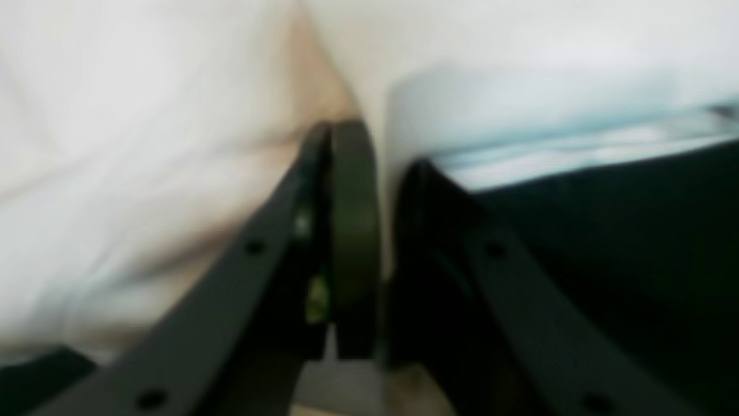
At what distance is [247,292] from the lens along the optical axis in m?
0.075

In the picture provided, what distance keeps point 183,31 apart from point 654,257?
0.501 ft

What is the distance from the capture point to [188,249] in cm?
14.5

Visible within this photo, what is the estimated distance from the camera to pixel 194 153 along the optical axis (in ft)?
0.468

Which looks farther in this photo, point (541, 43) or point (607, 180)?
point (607, 180)

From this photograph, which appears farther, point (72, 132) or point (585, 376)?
point (72, 132)

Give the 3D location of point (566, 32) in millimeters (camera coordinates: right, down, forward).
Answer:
(43, -39, 120)

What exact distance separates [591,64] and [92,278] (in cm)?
13.6

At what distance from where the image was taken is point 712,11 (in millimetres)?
118

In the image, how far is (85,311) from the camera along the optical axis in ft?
0.494

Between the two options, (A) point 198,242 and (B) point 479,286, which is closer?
(B) point 479,286

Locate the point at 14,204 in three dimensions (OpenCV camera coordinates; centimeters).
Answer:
(-9.9, -0.1, 15.4)

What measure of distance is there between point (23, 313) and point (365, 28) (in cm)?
12.1

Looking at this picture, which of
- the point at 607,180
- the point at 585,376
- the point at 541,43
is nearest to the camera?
the point at 585,376

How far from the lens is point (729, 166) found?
15.9cm

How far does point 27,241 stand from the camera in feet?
0.497

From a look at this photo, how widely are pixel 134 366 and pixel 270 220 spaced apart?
3.3 centimetres

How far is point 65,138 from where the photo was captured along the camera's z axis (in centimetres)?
15.3

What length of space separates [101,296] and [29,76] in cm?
6.9

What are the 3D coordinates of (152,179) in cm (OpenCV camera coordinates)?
(-5.7, -0.8, 14.5)

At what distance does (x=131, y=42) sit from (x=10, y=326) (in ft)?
0.285

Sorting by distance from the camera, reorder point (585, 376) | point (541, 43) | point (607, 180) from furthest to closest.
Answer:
point (607, 180), point (541, 43), point (585, 376)

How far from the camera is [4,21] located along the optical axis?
15.8 cm
